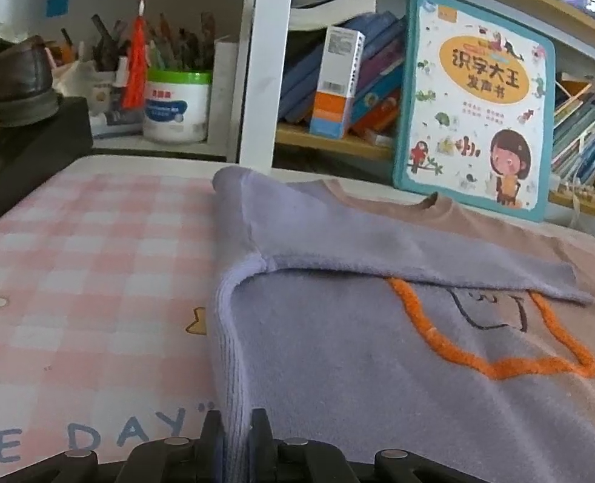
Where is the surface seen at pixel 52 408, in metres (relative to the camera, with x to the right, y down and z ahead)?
(-0.098, 0.065, 0.153)

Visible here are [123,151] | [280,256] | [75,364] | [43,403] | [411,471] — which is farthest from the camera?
[123,151]

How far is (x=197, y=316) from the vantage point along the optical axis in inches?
9.18

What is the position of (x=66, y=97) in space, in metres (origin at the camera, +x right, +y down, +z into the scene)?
(-0.286, -0.195, 0.506)

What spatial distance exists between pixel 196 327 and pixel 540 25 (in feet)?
2.43

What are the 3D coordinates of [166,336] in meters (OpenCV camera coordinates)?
(-0.065, 0.046, 0.213)

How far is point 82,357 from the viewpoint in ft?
0.61

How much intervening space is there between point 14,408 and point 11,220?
216 mm

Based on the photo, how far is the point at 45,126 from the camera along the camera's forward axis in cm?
40.7

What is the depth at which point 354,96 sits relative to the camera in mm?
584

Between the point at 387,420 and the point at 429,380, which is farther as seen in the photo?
the point at 429,380

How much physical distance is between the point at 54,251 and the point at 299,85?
1.362ft

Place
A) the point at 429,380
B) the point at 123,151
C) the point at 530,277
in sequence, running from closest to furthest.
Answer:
the point at 429,380, the point at 530,277, the point at 123,151

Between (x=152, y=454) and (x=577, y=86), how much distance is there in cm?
81.7

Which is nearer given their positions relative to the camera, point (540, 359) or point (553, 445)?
point (553, 445)

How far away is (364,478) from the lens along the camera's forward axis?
84 millimetres

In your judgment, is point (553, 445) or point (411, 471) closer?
point (411, 471)

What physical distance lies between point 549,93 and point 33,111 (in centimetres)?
67.8

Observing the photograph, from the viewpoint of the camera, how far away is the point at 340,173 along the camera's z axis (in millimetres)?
594

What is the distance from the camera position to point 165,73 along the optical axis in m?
0.56

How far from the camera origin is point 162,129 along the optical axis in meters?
0.58

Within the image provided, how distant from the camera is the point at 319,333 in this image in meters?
0.22

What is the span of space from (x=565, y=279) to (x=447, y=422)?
0.26 meters
